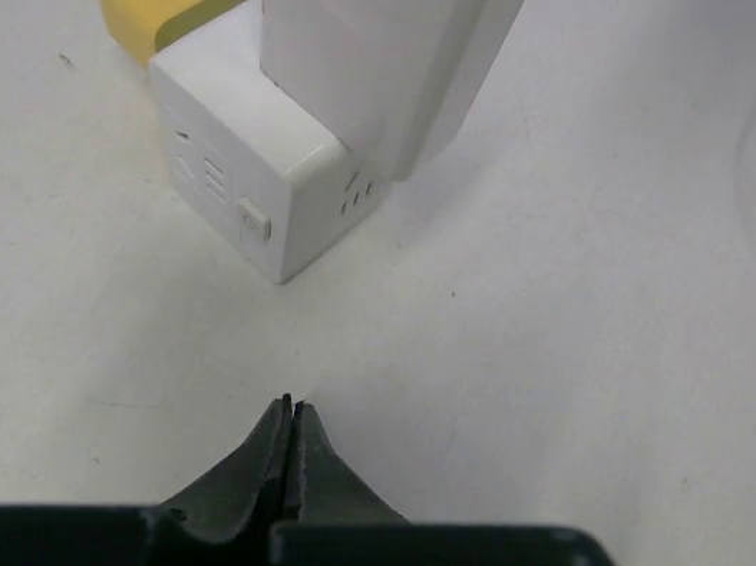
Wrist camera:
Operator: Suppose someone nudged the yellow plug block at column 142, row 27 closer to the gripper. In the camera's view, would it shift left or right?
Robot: right
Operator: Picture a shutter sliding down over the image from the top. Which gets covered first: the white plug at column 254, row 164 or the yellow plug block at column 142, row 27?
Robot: the yellow plug block
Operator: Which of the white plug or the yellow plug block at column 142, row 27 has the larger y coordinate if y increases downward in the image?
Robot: the white plug
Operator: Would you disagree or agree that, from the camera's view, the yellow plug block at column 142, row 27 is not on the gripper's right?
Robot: agree
